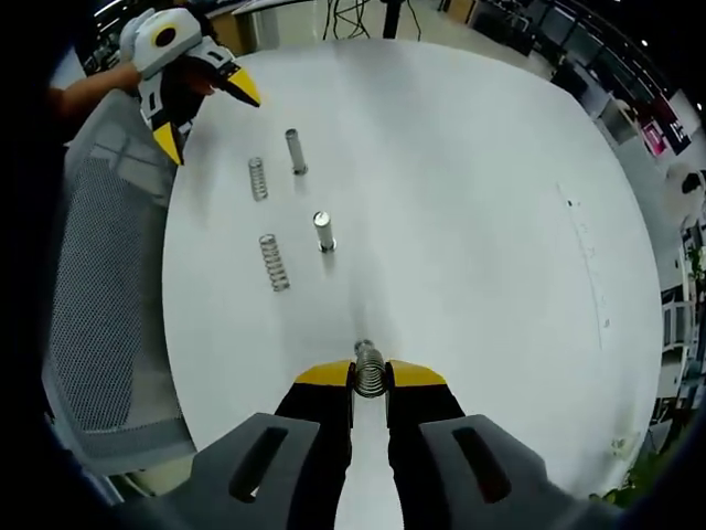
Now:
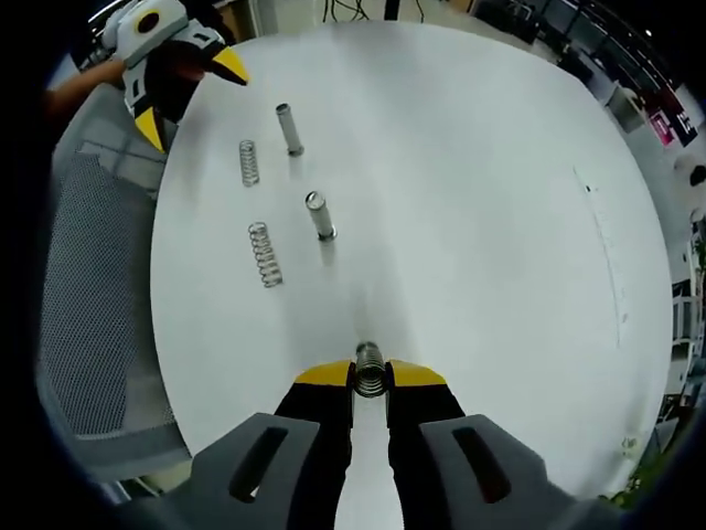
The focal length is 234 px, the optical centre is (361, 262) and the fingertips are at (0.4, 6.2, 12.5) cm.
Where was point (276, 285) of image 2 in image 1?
[283, 289]
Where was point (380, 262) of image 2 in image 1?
[374, 271]
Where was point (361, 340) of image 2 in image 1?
[358, 340]
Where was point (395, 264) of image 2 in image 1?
[388, 274]
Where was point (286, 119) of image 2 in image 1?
[293, 143]
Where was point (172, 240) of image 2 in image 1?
[184, 249]
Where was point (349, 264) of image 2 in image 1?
[348, 273]
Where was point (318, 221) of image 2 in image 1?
[322, 235]
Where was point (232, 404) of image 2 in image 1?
[235, 401]
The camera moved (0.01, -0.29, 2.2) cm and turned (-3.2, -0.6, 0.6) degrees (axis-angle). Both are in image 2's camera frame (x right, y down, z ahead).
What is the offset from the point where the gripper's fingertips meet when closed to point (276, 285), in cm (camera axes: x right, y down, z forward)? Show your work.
Match in image 1: (283, 289)
Lens distortion: small
Without the rotation = (283, 289) rotated by (3.2, 0.6, -0.6) degrees = (286, 277)
Shift in x = 286 − 276 = 10 px
Pixels from centre = 286 − 361 = -75 px
Depth = (focal length × move right − pixels from centre × move ahead) ÷ shift = (234 × 0.01 − (-75) × 2.2) ÷ 10 = (2.34 − (-165)) ÷ 10 = 167.34 ÷ 10 = 16.7 cm
Right of the camera ≈ -6.4 cm
Down from the camera ≈ 1.7 cm
Offset = (right, down, depth) − fingertips = (-6.4, 1.7, 16.7) − (0.4, 6.2, 12.5) = (-6.8, -4.5, 4.2) cm
Between the fingers? no
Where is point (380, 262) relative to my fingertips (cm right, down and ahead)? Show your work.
Match in image 1: (374, 271)
Lens distortion: small
Without the rotation = (374, 271) rotated by (3.2, 0.6, -0.6) degrees = (376, 258)
Shift in x = 376 − 380 = -4 px, too small to triangulate
Depth by eye ≈ 17.9 cm
Right of the camera = (x − centre x) × depth ÷ focal length = (380 − 361) × 17.9 ÷ 234 = 1.5 cm
Down from the camera = (y − centre y) × depth ÷ focal length = (262 − 262) × 17.9 ÷ 234 = 0.0 cm
Offset = (right, down, depth) − fingertips = (1.5, 0.0, 17.9) − (0.4, 6.2, 12.5) = (1.1, -6.2, 5.4) cm
Between the fingers? no
